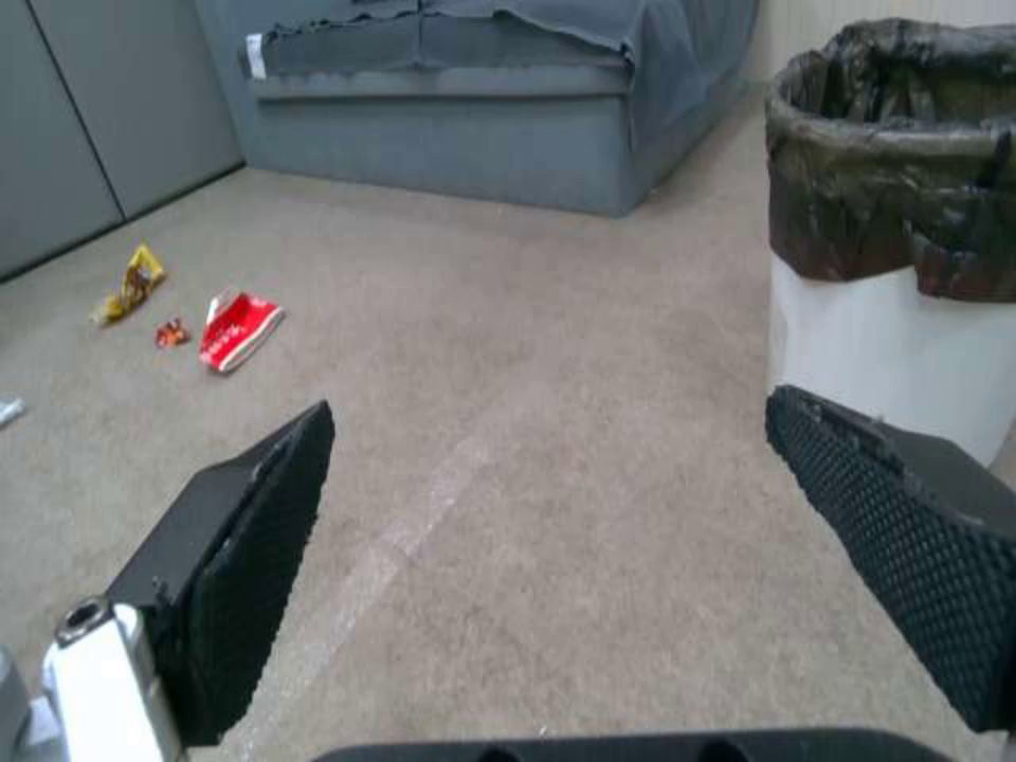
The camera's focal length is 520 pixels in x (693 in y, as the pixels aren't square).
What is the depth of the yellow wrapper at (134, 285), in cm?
107.9
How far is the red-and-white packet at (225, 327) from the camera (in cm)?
79.8
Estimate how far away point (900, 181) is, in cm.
35.0
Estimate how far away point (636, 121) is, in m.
0.868
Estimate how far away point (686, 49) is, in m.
0.869
